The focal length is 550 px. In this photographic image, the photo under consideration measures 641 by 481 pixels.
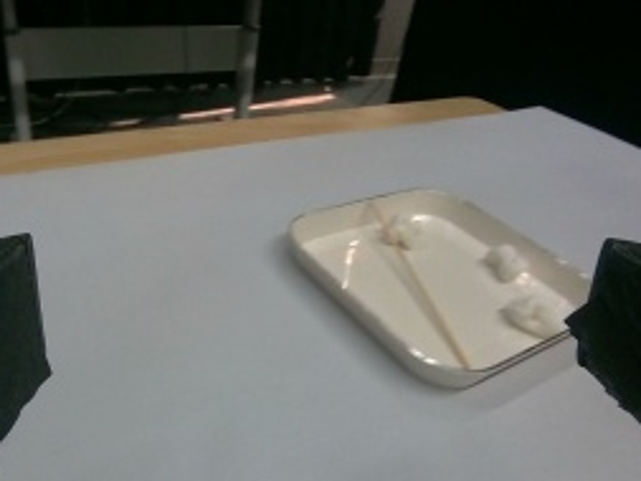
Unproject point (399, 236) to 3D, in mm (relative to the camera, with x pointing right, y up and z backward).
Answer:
(52, 3, -383)

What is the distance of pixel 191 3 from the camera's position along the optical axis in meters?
1.956

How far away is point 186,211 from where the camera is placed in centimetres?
36.9

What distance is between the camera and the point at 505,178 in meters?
0.507

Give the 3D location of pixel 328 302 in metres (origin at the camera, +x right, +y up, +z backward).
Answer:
(0.003, -0.035, -0.315)

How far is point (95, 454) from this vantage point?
209 millimetres

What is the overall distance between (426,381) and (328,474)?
0.077 m

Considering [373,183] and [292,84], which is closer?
[373,183]

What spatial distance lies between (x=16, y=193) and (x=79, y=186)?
0.139 feet

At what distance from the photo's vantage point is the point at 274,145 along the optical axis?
0.488 m

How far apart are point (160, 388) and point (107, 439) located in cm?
3.3

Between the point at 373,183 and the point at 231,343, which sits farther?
the point at 373,183

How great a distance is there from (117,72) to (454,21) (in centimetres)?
101.3

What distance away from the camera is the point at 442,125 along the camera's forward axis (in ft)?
1.961

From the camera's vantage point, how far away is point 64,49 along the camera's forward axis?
155.8cm

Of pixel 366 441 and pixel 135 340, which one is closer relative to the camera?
pixel 366 441

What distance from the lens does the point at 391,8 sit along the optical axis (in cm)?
266.7
